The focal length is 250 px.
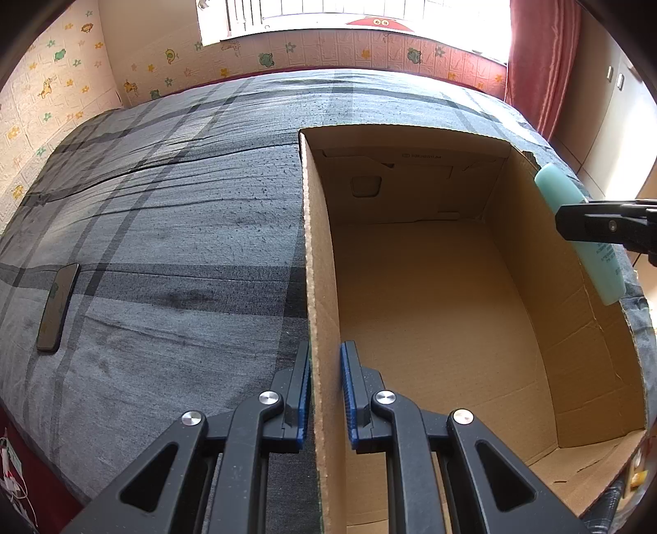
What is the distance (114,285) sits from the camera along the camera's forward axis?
23.6cm

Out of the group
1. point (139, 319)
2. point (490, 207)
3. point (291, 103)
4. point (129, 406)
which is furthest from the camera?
point (291, 103)

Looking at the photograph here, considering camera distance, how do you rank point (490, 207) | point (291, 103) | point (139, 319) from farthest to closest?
1. point (291, 103)
2. point (490, 207)
3. point (139, 319)

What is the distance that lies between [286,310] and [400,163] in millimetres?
169

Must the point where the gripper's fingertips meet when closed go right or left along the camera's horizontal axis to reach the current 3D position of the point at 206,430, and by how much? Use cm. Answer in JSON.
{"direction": "left", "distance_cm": 3.7}

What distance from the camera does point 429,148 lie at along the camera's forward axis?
19.2 centimetres

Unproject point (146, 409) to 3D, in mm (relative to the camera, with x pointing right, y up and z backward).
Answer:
(-156, -109, -161)

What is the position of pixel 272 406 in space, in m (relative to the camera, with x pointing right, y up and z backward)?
(-0.017, -0.040, -0.075)

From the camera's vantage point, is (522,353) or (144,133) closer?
(522,353)

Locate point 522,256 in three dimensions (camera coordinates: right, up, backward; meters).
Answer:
(0.204, 0.029, -0.200)

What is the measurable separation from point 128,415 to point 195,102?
81.0cm

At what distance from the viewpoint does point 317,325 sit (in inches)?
3.64

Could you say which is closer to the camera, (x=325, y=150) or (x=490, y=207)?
(x=325, y=150)

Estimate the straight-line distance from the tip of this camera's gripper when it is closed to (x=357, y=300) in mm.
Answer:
96

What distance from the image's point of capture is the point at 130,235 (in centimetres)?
28.2

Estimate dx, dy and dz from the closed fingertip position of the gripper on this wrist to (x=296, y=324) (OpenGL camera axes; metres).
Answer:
(-0.023, 0.001, -0.079)

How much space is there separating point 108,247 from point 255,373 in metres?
0.31

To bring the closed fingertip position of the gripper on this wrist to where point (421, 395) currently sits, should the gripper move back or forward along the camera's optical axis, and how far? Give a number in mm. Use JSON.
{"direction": "forward", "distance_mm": 42}

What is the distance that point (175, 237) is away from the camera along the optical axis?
27.4cm

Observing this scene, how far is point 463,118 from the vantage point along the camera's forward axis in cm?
45.8

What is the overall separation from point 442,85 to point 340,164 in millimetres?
777

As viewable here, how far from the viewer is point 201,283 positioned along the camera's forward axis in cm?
23.4

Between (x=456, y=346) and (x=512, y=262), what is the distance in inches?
4.77

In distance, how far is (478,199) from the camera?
0.789 ft

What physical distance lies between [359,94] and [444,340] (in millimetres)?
610

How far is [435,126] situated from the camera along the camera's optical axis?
420 mm

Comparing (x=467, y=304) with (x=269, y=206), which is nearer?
(x=467, y=304)
